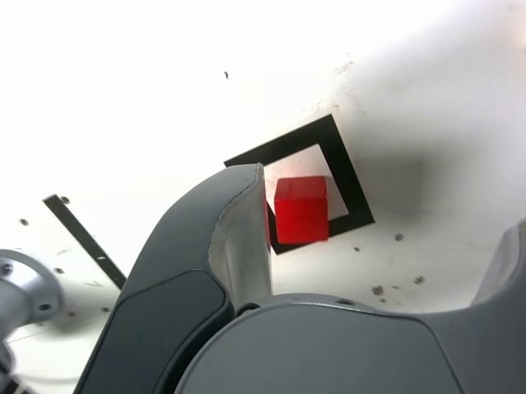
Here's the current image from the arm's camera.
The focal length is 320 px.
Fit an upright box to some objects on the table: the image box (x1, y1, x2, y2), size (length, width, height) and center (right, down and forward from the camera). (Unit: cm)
1. red cube: [275, 176, 329, 244]; [4.4, 4.0, 3.7]; [3.2, 0.9, 26.5] cm

